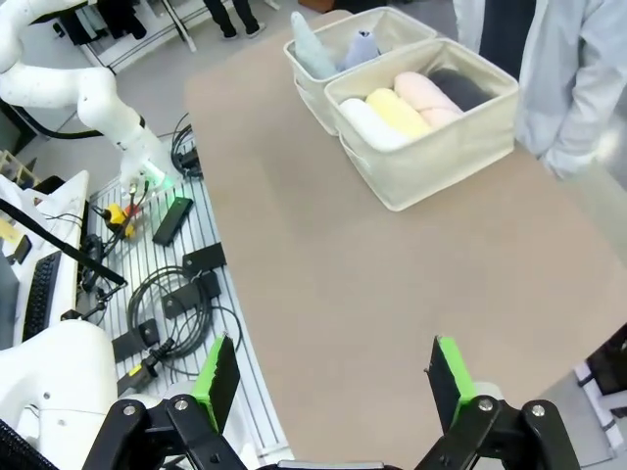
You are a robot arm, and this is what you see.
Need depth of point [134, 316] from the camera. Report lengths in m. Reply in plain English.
The camera sees point [134, 316] at a depth of 0.793m.
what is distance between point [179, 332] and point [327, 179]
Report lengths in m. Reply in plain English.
distance from point [179, 332] to point [327, 179] is roughly 0.468m
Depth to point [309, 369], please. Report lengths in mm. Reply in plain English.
Point [309, 369] appears at a camera distance of 503mm.
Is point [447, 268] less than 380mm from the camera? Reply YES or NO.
NO.
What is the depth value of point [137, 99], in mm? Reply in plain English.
The range from the camera to point [137, 99] is 3022mm.
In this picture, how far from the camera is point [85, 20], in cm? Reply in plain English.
From the viewpoint of this photo, point [85, 20] is 269.9cm away.
